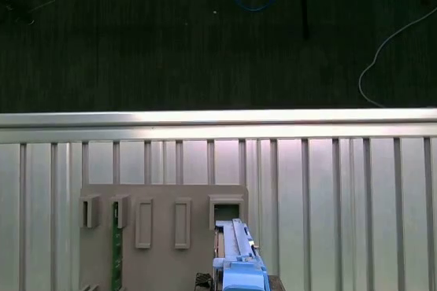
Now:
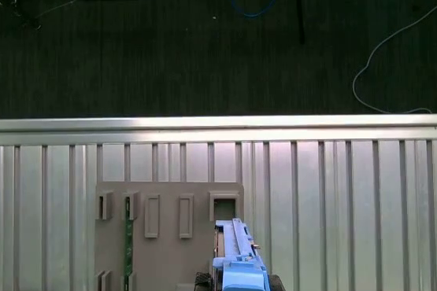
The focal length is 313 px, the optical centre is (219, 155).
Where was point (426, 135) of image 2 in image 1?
out of view
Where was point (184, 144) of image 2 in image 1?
[181, 141]
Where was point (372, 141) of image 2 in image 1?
[393, 138]
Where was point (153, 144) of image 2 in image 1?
[145, 141]
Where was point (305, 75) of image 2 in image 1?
[309, 72]
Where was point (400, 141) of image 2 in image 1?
[425, 138]
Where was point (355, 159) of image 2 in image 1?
[374, 158]
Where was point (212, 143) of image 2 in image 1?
[213, 141]
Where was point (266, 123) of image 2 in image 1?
[273, 118]
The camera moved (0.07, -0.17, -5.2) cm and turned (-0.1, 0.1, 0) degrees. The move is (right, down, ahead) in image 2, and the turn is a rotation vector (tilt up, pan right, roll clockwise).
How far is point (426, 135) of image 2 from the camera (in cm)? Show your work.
Same point in image 1: out of view, so can't triangulate
Depth by eye ≈ 45.0 cm
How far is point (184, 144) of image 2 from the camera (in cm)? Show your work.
Same point in image 1: (181, 141)
Lens distortion: small
Corrected for the turn = (181, 141) rotated by (0.1, -0.1, 0) degrees = (180, 140)
Shift in x = 180 - 184 = -4 px, too small to triangulate
Depth by eye ≈ 44.6 cm
